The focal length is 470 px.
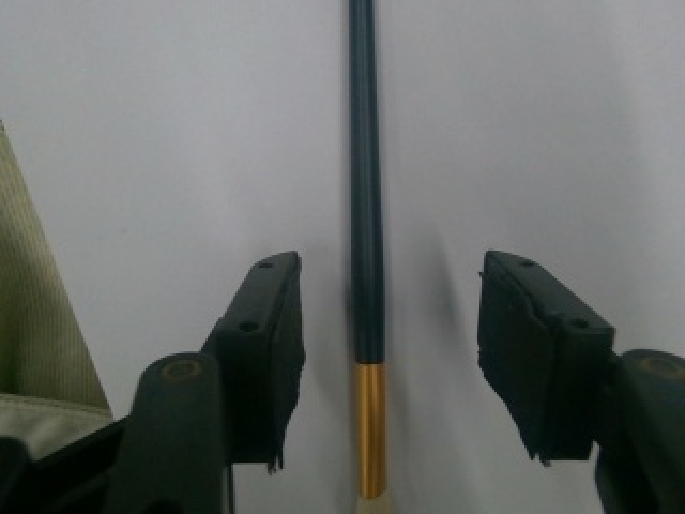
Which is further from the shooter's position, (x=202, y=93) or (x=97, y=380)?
(x=97, y=380)

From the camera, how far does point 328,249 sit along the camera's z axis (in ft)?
0.38

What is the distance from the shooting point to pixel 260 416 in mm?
68

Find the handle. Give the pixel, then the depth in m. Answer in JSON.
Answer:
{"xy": [364, 204], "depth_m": 0.114}

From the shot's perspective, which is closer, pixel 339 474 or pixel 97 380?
pixel 339 474

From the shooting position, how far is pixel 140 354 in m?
0.12

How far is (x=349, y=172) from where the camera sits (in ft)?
0.38

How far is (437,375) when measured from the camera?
11.8 centimetres

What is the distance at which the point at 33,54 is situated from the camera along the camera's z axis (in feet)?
0.38

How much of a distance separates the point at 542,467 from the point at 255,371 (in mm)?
92

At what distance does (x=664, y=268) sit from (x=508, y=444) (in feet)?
0.20

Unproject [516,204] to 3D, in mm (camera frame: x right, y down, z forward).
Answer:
(43, -13, 115)

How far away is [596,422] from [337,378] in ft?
0.21

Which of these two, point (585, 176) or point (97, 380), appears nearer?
point (585, 176)

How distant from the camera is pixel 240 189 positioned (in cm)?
11.6

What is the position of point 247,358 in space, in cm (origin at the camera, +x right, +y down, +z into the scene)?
(-1.3, 1.4, 6.6)

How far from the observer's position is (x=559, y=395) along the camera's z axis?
0.222ft
